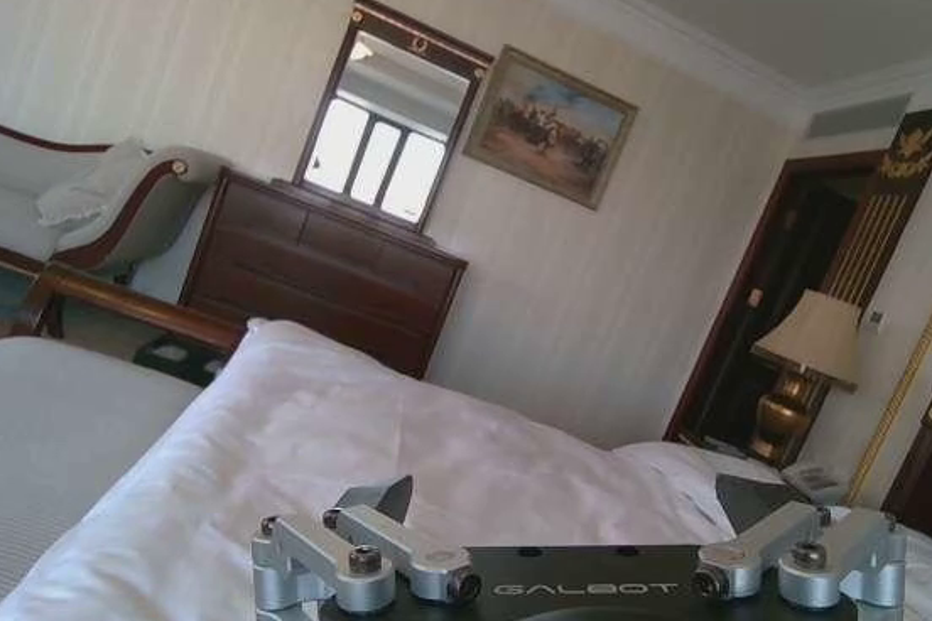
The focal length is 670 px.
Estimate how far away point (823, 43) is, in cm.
314.7
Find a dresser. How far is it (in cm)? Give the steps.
Location: (284, 252)
Edge pixels: (202, 234), (447, 310)
Apparent size = √((447 − 202)² + (310 − 234)²) = 257 px
True size ≈ 111.2 cm
Distance from the camera = focal length × true size ÷ apparent size = 670 × 111.2 ÷ 257 = 289.9 cm
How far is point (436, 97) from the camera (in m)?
3.357
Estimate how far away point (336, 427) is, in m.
1.115
